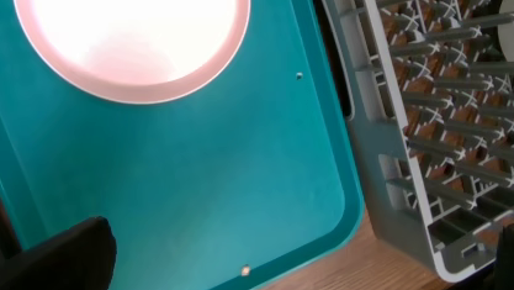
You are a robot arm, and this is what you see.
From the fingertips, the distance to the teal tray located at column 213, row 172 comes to 30.7 cm.
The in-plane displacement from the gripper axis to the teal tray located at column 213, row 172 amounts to 8.9 cm left and 16.3 cm down.
